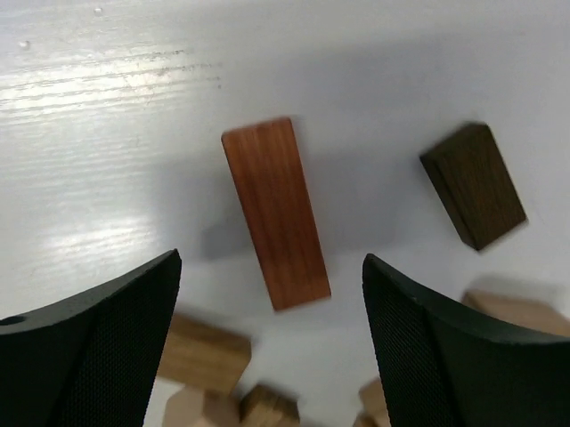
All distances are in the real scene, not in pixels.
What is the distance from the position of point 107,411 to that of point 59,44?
0.135 metres

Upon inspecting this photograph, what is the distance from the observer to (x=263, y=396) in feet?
0.652

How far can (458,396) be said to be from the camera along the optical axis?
0.067m

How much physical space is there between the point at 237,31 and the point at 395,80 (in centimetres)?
7.4

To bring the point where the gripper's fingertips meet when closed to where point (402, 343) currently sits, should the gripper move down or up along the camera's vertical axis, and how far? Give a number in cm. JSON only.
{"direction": "down", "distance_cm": 1.9}

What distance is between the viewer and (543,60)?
16.5 centimetres

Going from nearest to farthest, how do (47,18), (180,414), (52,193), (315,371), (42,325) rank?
(42,325) → (47,18) → (52,193) → (180,414) → (315,371)

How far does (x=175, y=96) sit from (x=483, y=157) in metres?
0.142

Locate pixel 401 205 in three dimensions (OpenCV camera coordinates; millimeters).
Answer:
(61, -6, 180)

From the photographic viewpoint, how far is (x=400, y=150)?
0.170 metres

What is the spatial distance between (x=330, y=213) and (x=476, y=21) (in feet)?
0.358

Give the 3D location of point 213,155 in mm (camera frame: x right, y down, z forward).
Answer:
(-32, -28, 159)

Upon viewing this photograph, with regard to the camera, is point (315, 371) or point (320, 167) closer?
point (320, 167)

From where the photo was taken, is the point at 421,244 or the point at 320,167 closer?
the point at 320,167

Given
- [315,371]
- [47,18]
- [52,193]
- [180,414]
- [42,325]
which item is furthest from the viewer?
[315,371]

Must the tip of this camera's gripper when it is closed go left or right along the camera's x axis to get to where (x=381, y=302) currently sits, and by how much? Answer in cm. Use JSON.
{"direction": "right", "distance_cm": 4.0}

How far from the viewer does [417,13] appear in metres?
0.151

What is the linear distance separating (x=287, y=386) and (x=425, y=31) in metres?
0.202

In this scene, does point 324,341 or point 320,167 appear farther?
point 324,341

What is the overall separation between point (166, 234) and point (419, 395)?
0.127 m

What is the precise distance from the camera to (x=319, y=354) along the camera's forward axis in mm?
204

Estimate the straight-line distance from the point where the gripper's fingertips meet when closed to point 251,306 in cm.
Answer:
5.0

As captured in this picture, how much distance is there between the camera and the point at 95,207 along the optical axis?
0.159 metres

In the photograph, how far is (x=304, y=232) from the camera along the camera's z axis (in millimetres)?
163

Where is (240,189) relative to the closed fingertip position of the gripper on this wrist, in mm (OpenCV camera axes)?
(-13, -29, 1)

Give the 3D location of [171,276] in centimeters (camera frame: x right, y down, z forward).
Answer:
(-4.5, 2.4, 13.8)

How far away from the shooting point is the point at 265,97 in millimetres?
154
